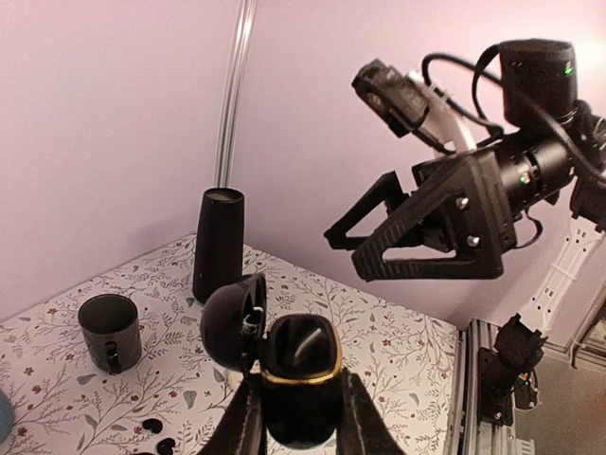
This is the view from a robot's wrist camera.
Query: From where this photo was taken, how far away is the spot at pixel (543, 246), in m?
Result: Close to 0.570 m.
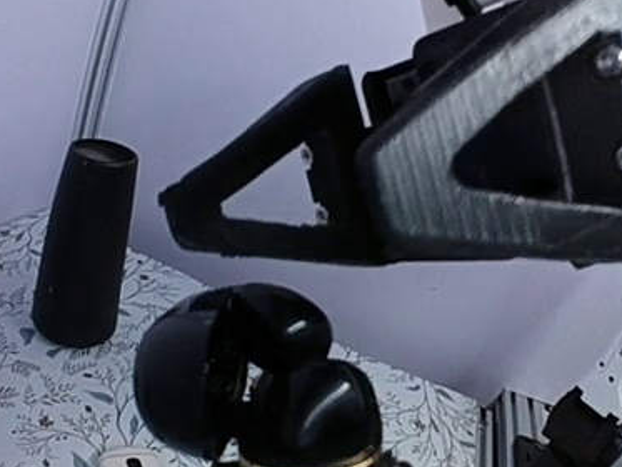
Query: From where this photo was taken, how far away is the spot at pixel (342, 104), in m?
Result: Close to 0.180 m.
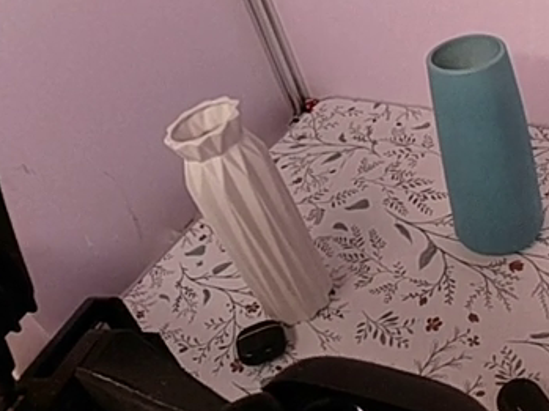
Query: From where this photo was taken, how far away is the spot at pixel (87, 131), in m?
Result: Close to 0.698 m.
